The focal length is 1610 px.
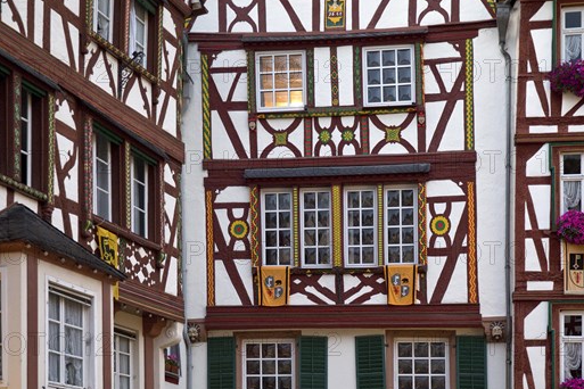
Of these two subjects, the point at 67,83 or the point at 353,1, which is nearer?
the point at 67,83

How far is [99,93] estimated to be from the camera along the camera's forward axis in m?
19.9

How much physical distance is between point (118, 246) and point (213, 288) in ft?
27.5

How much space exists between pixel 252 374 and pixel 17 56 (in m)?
12.4

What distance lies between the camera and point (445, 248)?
27914mm

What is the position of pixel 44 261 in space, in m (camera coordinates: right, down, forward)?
(-2.48, 0.67, 16.15)

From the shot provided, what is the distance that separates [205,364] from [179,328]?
634cm

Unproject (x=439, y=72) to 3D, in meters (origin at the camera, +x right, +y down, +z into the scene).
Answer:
(2.61, -2.16, 28.38)

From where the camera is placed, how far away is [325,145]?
93.7 feet

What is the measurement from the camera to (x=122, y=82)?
2076cm

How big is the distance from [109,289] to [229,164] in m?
10.9

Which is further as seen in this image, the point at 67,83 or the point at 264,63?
the point at 264,63

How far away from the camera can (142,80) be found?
71.0ft

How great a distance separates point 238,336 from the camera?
93.8 feet

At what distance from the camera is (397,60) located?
28617 mm

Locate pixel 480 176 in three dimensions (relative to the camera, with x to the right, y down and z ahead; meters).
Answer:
(3.27, -0.31, 27.88)

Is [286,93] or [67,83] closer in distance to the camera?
[67,83]

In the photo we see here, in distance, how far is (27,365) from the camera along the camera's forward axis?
15627 millimetres

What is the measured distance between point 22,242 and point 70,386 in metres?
2.06

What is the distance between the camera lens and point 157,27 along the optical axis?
2240 cm

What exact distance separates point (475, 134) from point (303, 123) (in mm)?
3072
